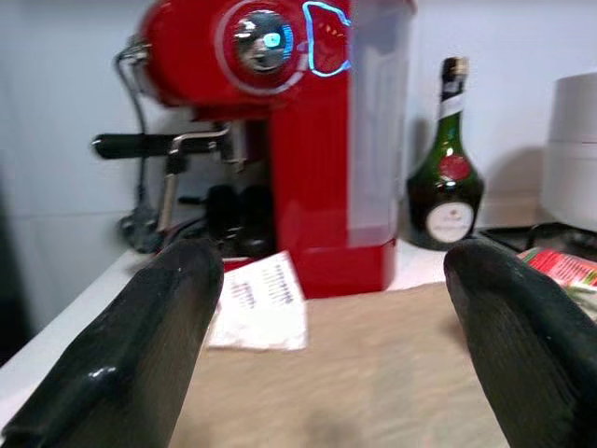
**I want to know how far the spot at 151,307 is from the camera.
1: 13.1 cm
2: 3.3 cm
3: 6.5 cm
4: 1.6 cm**
3: 6.5 cm

**Let me know whether the spot at 454,263 is farther from the camera than 4 cm.
1: No
2: Yes**
2: Yes

**What's the length of the vector from the spot at 454,263 to the spot at 450,253?**
0.6 cm

**Compute the depth of the spot at 450,253 in camera coordinates.
1: 10.0 cm
2: 5.3 cm**
1: 10.0 cm

**What's the camera depth reading for the spot at 357,68?
1: 9.9 cm
2: 18.1 cm
3: 5.4 cm
4: 33.2 cm**
4: 33.2 cm

